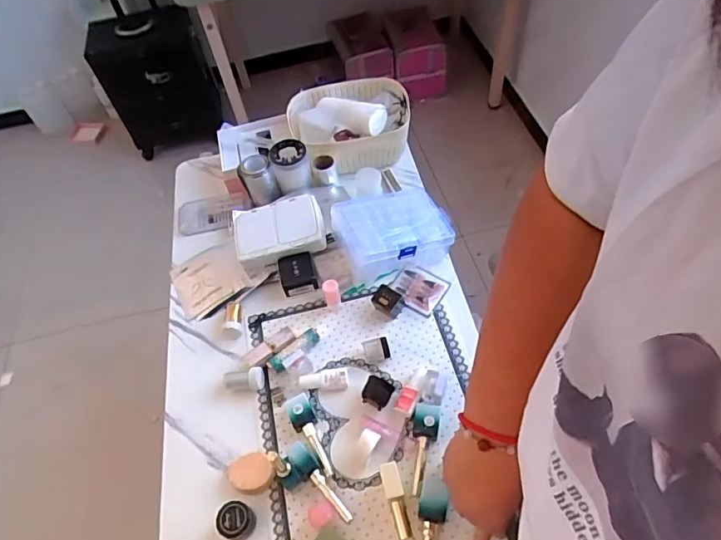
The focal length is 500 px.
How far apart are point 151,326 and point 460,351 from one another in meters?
1.241

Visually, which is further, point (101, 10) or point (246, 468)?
point (101, 10)

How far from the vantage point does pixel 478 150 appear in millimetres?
1932

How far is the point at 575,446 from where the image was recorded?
32.1 cm

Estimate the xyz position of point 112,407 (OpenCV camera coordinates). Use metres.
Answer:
(-0.752, 0.417, 1.507)

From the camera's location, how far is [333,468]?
24.17 inches

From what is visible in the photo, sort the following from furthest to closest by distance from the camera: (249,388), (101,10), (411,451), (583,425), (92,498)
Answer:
(101,10)
(92,498)
(249,388)
(411,451)
(583,425)

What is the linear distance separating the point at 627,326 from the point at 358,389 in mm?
458

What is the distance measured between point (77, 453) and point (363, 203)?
49.46 inches

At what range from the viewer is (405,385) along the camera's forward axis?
2.195 ft

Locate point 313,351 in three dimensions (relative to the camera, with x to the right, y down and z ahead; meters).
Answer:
(-0.066, 0.115, 0.706)

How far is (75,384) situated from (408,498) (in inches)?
54.04

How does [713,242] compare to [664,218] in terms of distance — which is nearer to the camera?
[713,242]

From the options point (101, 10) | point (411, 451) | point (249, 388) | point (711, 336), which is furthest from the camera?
point (101, 10)

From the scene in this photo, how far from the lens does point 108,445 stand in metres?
1.447

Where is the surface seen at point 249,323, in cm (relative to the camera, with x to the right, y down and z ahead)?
(-16.8, 8.1, 75.0)

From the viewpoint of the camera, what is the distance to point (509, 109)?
1.996 meters

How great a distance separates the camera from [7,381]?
1554 mm

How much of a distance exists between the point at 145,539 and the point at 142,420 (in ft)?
1.020

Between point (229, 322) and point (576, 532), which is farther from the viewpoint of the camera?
point (229, 322)

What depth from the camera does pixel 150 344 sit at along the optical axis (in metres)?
1.581

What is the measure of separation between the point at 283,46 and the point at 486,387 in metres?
2.193

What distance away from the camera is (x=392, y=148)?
2.827ft
